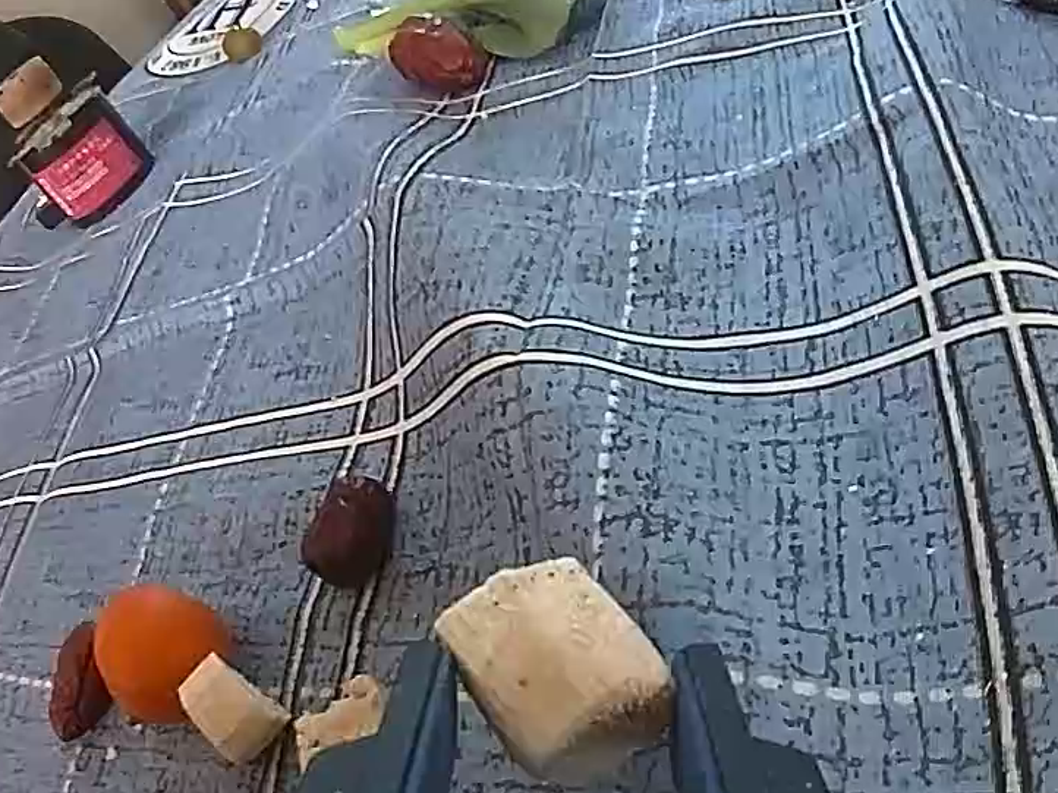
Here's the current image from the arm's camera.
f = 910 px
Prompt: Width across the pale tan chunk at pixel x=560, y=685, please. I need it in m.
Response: 0.022 m

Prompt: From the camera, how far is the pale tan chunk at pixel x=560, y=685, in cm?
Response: 10.6 cm

